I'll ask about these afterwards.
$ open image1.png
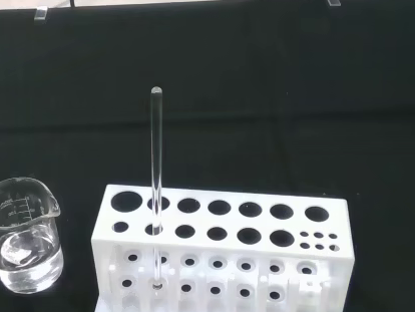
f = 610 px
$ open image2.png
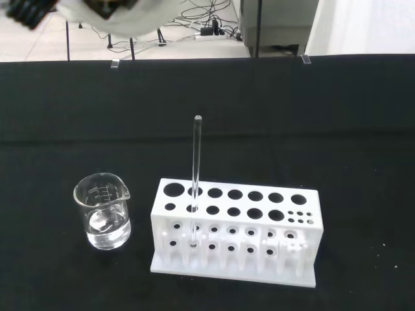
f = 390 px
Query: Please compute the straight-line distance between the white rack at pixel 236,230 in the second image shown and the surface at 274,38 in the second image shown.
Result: ~210 cm
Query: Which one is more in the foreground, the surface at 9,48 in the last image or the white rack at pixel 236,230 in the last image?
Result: the white rack at pixel 236,230 in the last image
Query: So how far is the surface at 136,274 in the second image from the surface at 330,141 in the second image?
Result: ~46 cm
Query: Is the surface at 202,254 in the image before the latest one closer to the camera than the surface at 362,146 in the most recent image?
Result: yes
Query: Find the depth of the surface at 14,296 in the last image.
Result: ~53 cm
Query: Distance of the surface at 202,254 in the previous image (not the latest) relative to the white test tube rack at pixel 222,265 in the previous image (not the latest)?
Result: ~3 cm
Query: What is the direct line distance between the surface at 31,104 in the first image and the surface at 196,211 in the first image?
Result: ~37 cm
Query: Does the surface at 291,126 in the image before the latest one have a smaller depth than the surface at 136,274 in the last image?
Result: no
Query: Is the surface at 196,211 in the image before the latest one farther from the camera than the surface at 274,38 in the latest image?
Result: no
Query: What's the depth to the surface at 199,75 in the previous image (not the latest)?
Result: ~88 cm
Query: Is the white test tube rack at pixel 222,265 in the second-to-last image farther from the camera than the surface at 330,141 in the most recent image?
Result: no
